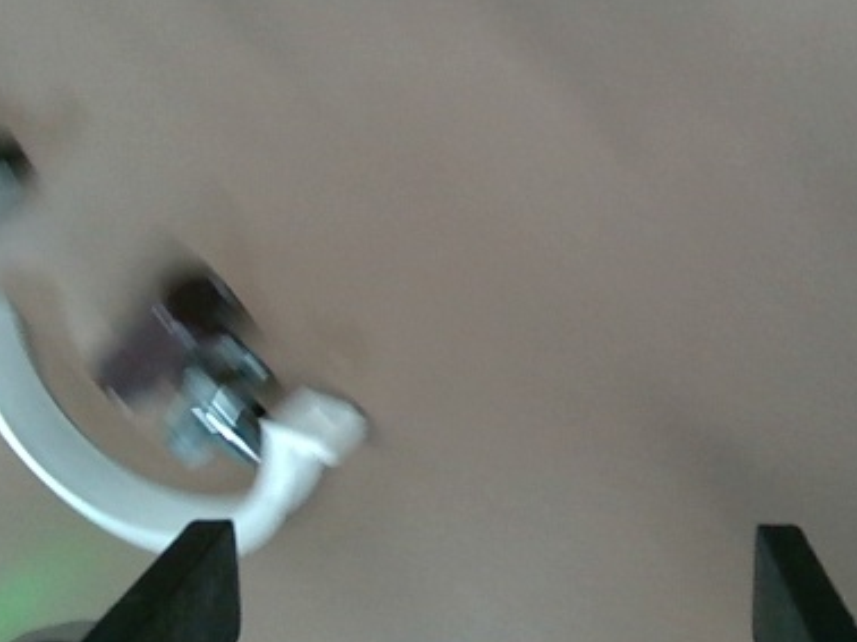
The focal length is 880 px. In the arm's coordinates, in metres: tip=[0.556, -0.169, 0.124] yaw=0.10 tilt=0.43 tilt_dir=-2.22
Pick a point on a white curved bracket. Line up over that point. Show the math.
White curved bracket: pixel (69, 448)
Going straight down, the gripper lands at: (641, 280)
Gap right in the image ≈ -0.261 m
Gap up in the image ≈ -0.117 m
Image right, in the arm's axes = (cos(yaw), sin(yaw)) = (cos(0.10), sin(0.10)) = (0.995, 0.100)
Image up, in the arm's axes = (-sin(yaw), cos(yaw)) = (-0.100, 0.995)
Move = gap right · image right + gap up · image up = -0.261 · (0.995, 0.100) + (-0.117) · (-0.100, 0.995) = (-0.248, -0.143) m
Goal = tip + move = (0.556, -0.169) + (-0.248, -0.143) = (0.308, -0.312) m
Distance to move = √((-0.248)² + (-0.143)²) = 0.286 m
Lined up before moving (within 0.02 m)? 0.286 ≥ 0.02, so no
